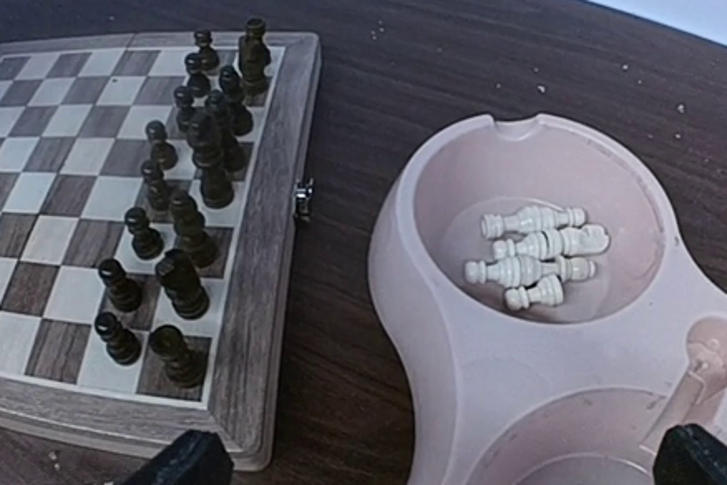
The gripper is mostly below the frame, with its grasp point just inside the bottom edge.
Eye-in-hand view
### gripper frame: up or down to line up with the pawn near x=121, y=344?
down

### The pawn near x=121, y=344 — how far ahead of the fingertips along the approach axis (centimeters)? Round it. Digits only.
9

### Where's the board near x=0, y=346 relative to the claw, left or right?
left

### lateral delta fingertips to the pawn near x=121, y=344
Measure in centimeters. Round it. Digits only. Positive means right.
-13

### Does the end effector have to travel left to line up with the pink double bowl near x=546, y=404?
no

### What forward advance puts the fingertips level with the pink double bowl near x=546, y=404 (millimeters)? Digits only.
78

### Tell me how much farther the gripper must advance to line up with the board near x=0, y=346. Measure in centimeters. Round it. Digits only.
9

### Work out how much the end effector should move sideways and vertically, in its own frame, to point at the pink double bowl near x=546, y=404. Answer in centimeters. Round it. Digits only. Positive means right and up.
4, -7

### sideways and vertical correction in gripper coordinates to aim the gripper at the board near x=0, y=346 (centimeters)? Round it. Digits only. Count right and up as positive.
-21, -7

